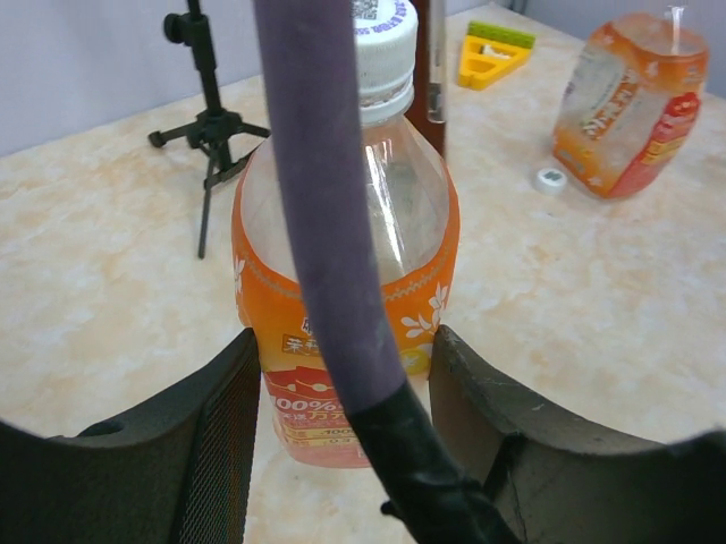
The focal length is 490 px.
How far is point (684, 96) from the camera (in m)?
0.391
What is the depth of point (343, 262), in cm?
8.4
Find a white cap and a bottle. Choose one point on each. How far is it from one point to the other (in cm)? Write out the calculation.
White cap: at (378, 23), depth ~ 10.4 cm
Bottle: at (635, 87), depth ~ 41.5 cm
Gap in the image plane ~ 26.1 cm
Depth gap = 41.5 - 10.4 = 31.1 cm
Distance = sqrt(gap in the image plane**2 + depth gap**2) = sqrt(26.1**2 + 31.1**2) = 40.6 cm
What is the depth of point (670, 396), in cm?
34.3
